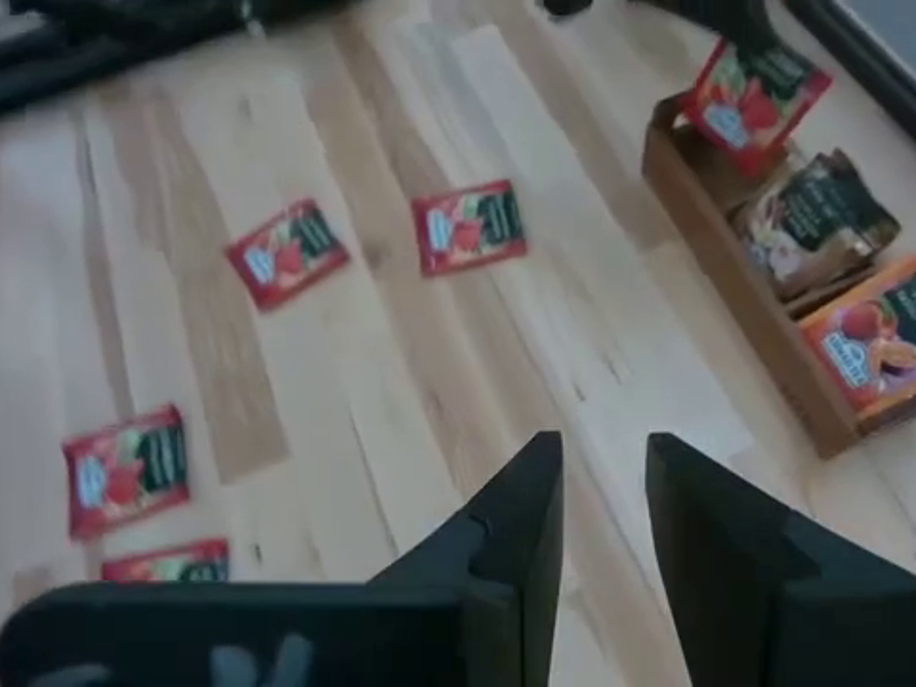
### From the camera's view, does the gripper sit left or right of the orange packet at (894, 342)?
left

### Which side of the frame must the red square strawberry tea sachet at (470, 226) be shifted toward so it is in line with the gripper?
right

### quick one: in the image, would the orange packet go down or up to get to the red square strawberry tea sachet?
up

